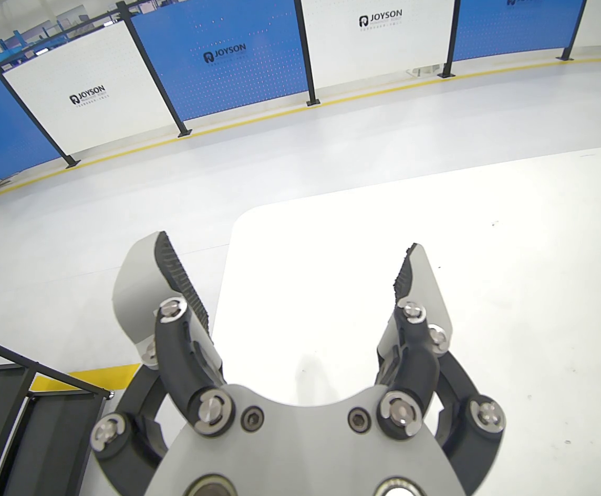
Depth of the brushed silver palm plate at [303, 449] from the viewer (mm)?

53 millimeters or so.

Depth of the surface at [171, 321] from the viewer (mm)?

77 millimeters or so.

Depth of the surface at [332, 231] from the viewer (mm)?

386 millimeters or so.

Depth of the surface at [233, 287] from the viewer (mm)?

349 millimeters or so.

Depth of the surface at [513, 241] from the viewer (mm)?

313 millimeters or so.

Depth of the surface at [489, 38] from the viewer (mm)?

2192 millimeters or so.

